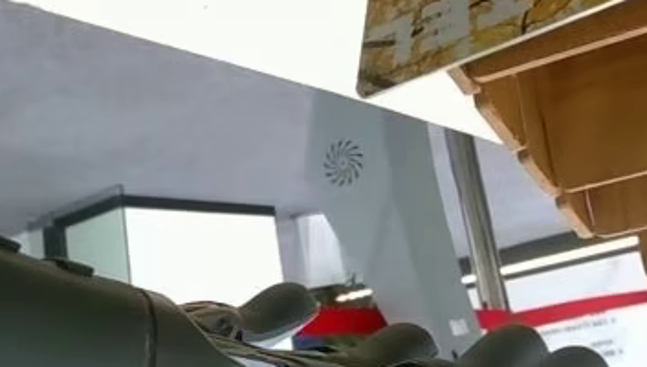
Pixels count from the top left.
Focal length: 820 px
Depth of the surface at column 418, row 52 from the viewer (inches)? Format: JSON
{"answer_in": 5.0}

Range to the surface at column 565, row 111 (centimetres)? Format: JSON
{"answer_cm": 22.0}

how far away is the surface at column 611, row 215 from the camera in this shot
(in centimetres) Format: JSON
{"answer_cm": 23.9}

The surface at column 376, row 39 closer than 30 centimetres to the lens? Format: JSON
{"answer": true}

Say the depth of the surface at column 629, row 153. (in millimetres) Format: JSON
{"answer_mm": 209}

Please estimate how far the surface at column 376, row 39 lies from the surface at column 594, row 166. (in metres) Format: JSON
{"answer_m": 0.102}

